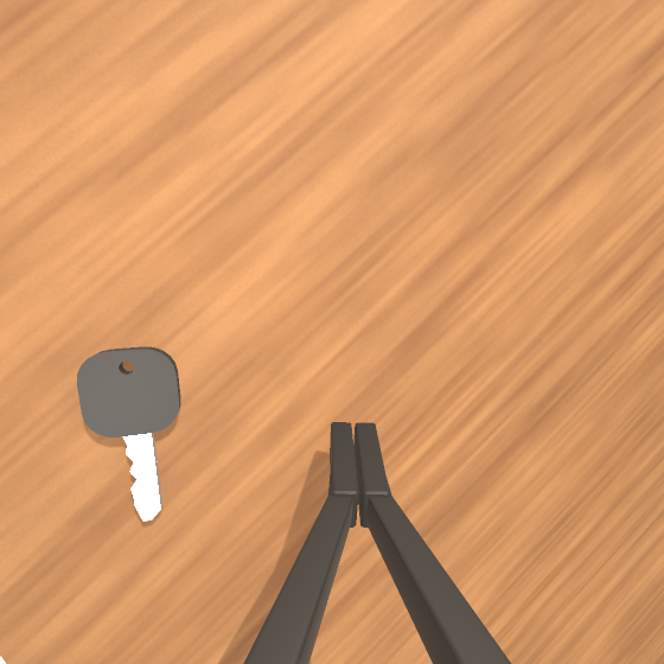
**So how far away from us is the key @ (132, 410) in this picture?
(A) 15.7 centimeters (B) 6.8 centimeters (C) 23.8 centimeters (D) 10.3 centimeters**
D

**distance camera pixel (275, 370)
(A) 11.6 centimeters (B) 22.4 centimeters (C) 43.4 centimeters (D) 83.9 centimeters**
A

**camera to pixel (480, 183) distance pls
(A) 43.6 centimeters (B) 23.3 centimeters (C) 12.4 centimeters**
C

**Give the 3D distance separating the key @ (132, 410) and pixel (323, 94).
(A) 11.1 centimeters (B) 16.9 centimeters**
A

**Tell me how far it is between pixel (480, 183) and pixel (93, 119).
(A) 20.3 centimeters (B) 34.3 centimeters (C) 7.2 centimeters (D) 12.1 centimeters**
D

**the depth at pixel (363, 128)?
(A) 3.9 centimeters (B) 11.1 centimeters (C) 6.5 centimeters**
B

**Pixel (148, 63) — depth?
(A) 20.5 centimeters (B) 9.4 centimeters (C) 97.4 centimeters (D) 44.7 centimeters**
B

